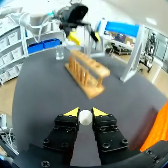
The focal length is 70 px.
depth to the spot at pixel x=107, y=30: 31.2 cm.
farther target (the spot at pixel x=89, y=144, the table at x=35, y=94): The table at x=35, y=94.
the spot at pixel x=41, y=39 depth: 164.7 cm.
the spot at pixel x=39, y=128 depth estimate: 15.4 cm.
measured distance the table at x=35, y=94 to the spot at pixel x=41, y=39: 227.1 cm.
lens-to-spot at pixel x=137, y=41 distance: 20.5 cm.
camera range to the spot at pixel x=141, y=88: 28.1 cm.
